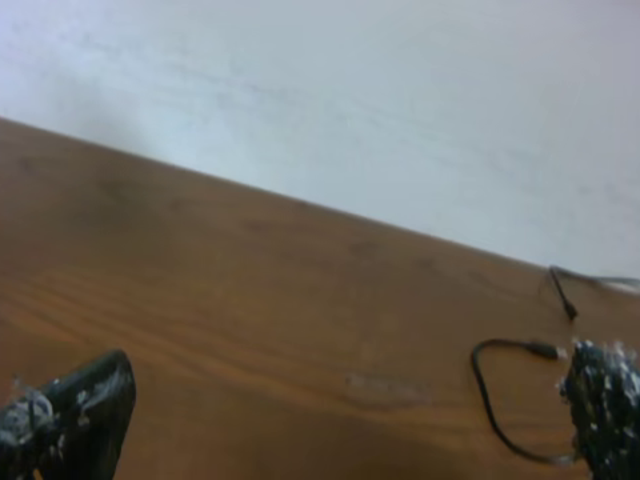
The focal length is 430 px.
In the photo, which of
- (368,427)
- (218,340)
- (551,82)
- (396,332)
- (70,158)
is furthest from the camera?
(70,158)

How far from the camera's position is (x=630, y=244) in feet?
1.955

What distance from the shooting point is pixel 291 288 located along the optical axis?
472 mm

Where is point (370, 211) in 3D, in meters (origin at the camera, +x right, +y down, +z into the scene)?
(0.075, -0.042, 0.641)

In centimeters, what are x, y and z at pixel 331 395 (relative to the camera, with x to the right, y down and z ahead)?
(1.0, 13.0, 36.3)

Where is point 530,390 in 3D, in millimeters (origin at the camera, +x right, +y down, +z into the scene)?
(207, 148, 414)

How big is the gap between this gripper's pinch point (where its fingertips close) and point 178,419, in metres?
0.266

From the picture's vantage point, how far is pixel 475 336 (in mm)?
467

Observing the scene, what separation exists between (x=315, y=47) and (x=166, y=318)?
1.221 feet

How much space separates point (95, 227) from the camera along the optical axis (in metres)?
0.493

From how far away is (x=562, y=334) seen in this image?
503 millimetres

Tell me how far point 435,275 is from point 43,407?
1.710 ft

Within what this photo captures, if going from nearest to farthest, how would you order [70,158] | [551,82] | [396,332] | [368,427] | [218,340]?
[368,427] → [218,340] → [396,332] → [551,82] → [70,158]

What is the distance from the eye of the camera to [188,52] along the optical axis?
1.894 feet

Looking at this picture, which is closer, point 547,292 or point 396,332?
point 396,332

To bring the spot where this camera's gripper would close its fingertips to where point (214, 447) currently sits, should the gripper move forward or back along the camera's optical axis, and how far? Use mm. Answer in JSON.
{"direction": "forward", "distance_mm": 212}

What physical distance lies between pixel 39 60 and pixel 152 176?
227 mm

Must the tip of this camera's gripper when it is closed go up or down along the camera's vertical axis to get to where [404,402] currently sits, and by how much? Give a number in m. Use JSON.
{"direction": "down", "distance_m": 0.106}

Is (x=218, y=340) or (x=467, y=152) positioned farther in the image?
(x=467, y=152)

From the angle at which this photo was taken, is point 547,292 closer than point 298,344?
No

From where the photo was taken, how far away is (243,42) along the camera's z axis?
55.9 centimetres

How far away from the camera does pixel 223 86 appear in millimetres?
591

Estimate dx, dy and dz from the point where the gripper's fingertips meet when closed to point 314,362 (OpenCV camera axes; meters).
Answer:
(-0.009, 0.076, 0.297)

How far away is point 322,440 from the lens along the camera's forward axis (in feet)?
1.070

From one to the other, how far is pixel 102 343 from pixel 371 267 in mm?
306

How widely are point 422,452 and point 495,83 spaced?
1.426 ft

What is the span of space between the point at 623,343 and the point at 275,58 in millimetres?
567
